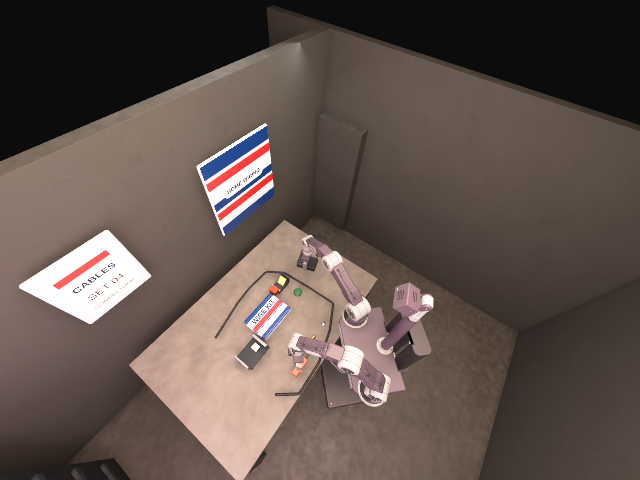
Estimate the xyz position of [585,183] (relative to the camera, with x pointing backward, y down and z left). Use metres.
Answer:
(-1.507, -0.315, -1.479)

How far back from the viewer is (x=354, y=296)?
1404 mm

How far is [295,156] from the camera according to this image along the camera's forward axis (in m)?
2.23

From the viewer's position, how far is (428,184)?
2.10 meters

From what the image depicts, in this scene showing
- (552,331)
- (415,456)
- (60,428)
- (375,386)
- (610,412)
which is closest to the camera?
(375,386)

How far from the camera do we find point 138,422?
2.00m

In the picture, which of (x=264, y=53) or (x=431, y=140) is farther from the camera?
(x=431, y=140)

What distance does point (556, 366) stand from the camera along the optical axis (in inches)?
73.42

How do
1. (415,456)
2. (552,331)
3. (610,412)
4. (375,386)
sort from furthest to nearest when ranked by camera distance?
(552,331)
(415,456)
(610,412)
(375,386)

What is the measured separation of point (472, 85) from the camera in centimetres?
152.2

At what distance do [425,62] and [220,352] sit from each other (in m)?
2.12

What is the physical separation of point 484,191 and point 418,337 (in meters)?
1.22

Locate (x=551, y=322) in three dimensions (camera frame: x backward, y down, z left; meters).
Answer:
(-2.195, 0.669, -1.878)

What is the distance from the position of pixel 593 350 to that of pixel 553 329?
48.9 cm

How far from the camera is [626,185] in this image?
4.624 feet

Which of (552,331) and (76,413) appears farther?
(552,331)

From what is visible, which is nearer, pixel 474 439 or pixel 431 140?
pixel 431 140

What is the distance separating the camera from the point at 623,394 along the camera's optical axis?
134.1cm

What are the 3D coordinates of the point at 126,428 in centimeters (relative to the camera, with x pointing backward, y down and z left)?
(-197.8, 137.8, 141.5)

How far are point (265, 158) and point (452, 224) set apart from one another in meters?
1.56

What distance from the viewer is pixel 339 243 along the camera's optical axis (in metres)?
3.05

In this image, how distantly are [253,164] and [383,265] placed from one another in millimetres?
1800

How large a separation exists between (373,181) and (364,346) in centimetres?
148.1
